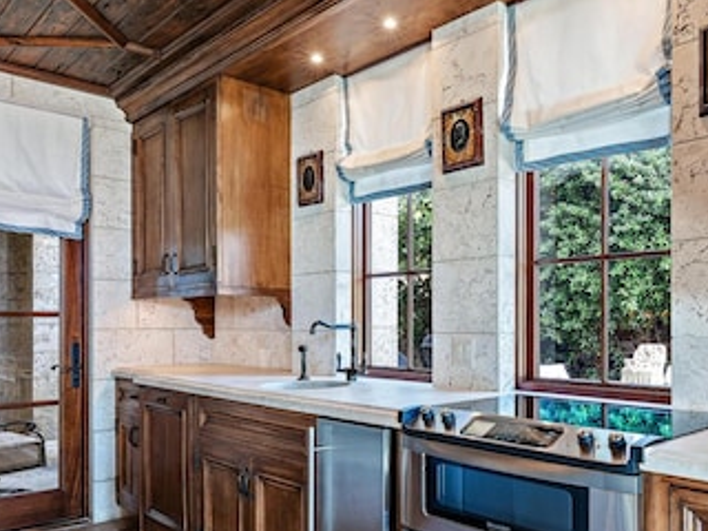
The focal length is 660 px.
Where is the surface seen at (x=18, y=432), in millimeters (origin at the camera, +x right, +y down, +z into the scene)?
(-1900, 989, 4109)

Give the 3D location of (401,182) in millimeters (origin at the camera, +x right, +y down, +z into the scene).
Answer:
(242, -381, 3159)

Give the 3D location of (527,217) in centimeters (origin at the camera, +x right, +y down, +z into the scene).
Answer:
(71, -19, 263)

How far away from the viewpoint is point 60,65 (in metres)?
4.15

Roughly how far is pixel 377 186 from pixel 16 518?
285cm

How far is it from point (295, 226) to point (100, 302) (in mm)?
1420

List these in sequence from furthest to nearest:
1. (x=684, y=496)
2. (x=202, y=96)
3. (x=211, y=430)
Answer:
(x=202, y=96)
(x=211, y=430)
(x=684, y=496)

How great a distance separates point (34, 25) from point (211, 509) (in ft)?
8.19

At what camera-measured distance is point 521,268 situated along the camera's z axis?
2619 mm

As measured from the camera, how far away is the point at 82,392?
4273mm

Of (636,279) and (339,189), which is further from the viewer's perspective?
(339,189)

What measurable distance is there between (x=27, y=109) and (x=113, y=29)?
920 millimetres

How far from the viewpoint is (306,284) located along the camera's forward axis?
3.61 meters

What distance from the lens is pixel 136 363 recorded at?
441 centimetres

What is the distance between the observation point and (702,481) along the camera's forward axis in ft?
4.27

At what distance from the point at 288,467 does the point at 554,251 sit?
1343 mm

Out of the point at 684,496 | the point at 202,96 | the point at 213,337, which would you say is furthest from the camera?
the point at 213,337

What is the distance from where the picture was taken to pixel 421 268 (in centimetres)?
322

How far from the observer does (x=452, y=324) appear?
9.00 feet

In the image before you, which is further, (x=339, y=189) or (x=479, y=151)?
(x=339, y=189)

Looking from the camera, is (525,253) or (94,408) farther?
(94,408)

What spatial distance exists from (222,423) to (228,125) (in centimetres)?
157

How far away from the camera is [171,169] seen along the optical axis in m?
4.05
